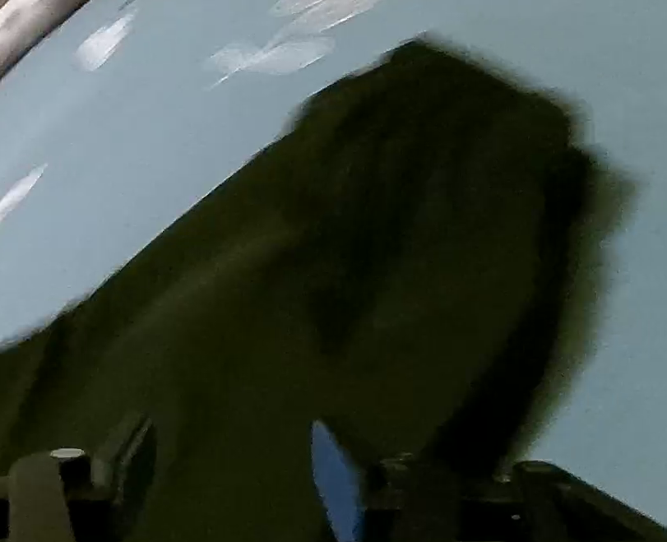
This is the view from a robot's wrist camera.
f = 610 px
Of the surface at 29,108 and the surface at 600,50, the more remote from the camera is the surface at 29,108.
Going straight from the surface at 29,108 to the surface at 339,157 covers 60 centimeters.
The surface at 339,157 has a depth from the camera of 24 centimeters.
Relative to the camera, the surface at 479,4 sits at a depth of 36 centimeters.
